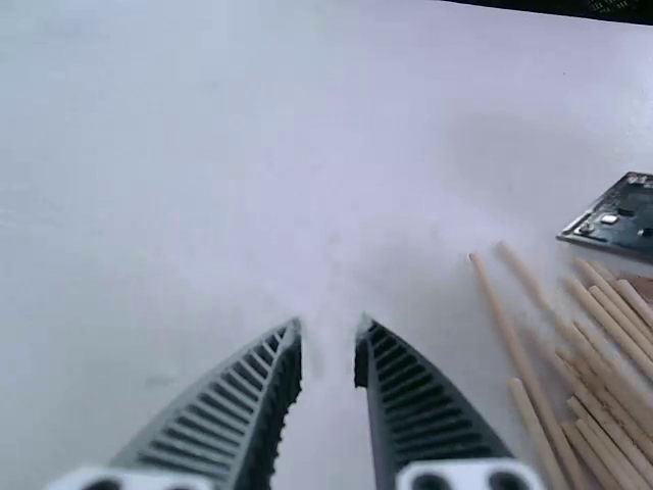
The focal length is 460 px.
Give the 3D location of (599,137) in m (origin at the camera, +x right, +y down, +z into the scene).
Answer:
(0.165, -0.059, 0.271)

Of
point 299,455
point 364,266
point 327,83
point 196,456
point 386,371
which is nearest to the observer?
point 196,456

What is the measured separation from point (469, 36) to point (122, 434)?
12.44 inches

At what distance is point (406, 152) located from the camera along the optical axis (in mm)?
269

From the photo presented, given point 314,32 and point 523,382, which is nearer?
point 523,382

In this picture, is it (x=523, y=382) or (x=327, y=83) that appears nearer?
(x=523, y=382)

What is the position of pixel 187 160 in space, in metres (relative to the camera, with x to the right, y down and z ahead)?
(-0.075, -0.045, 0.269)

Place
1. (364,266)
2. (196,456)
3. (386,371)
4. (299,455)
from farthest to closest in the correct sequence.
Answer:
(364,266)
(299,455)
(386,371)
(196,456)

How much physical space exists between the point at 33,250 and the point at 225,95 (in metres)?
0.143

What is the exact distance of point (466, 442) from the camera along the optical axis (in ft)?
0.293

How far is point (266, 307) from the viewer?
0.725 ft

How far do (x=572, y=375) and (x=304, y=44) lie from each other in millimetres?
256

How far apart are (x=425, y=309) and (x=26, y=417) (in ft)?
0.598

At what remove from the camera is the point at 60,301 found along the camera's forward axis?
226mm

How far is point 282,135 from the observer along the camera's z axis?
10.94 inches

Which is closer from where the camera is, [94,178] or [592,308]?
[592,308]

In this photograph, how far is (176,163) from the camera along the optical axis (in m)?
0.268

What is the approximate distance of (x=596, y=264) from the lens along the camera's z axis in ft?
0.748

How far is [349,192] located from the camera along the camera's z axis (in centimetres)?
25.5

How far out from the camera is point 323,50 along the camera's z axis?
1.041 ft

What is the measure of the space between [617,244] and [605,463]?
103mm

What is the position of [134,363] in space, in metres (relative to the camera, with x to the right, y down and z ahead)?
(-0.082, 0.056, 0.209)

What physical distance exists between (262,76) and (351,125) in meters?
0.072
